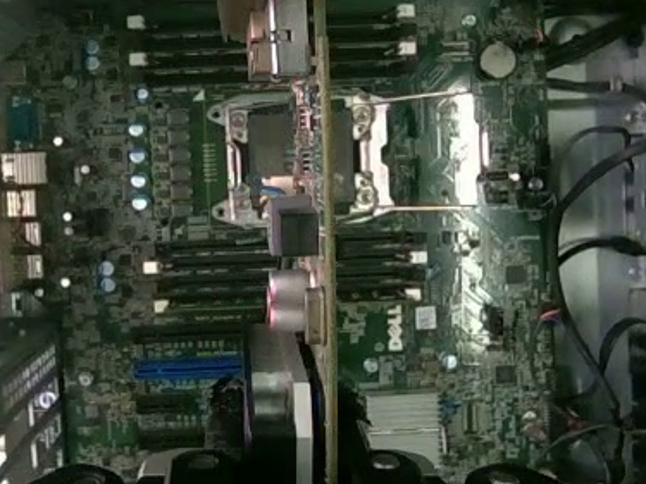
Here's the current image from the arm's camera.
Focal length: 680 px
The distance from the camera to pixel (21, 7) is 30.6cm.
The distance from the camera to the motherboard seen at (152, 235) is 38.0cm.
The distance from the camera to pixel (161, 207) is 37.8cm.
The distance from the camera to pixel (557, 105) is 40.6cm.
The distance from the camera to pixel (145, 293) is 38.2cm.
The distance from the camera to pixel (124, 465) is 39.0cm.
